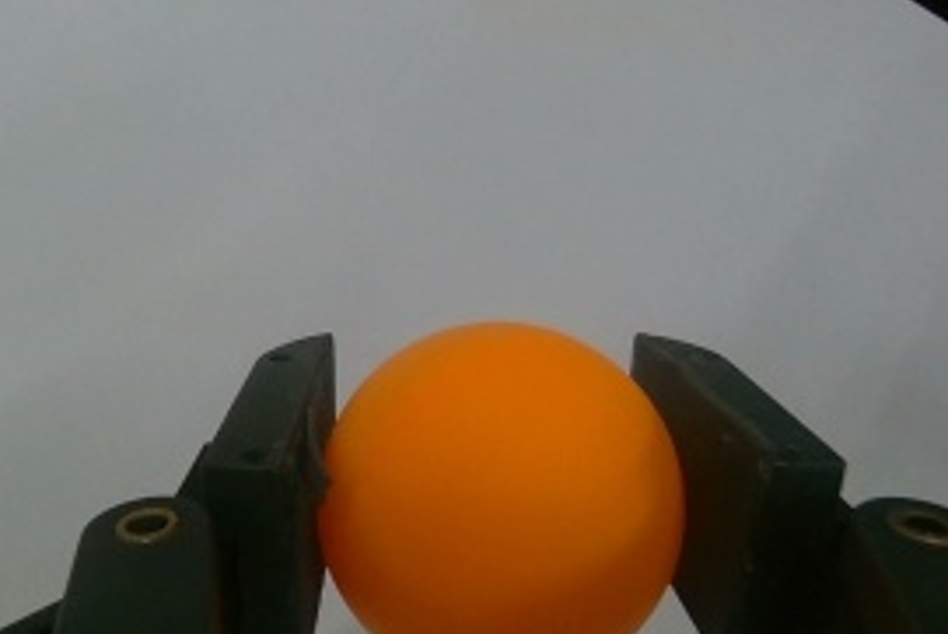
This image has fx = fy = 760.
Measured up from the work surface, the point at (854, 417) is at 0 mm.
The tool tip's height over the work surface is 69 mm.
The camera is 168 mm above the work surface.
